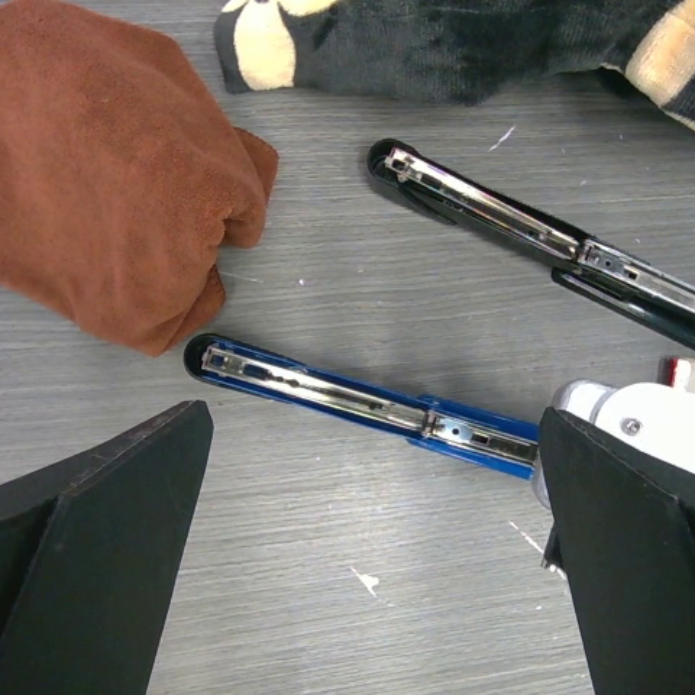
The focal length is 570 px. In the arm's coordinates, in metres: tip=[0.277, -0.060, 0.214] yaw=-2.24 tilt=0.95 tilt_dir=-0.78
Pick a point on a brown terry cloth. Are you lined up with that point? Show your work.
Brown terry cloth: pixel (102, 173)
Spot straight below the gripper: (330, 396)
Offset right in the picture ≈ -0.108 m
Offset up in the picture ≈ 0.102 m
Picture right, in the arm's axes = (cos(yaw), sin(yaw)) = (cos(-2.24), sin(-2.24)) = (-0.620, -0.784)
Picture up, in the arm's axes = (-sin(yaw), cos(yaw)) = (0.784, -0.620)
Move = offset right * picture right + offset up * picture up = -0.108 * (-0.620, -0.784) + 0.102 * (0.784, -0.620) = (0.147, 0.021) m
Goal = tip + move = (0.277, -0.060) + (0.147, 0.021) = (0.424, -0.039) m
Length of the move = sqrt(0.147^2 + 0.021^2) = 0.148 m
Lined up (within 0.02 m)? 0.148 >= 0.02, so no
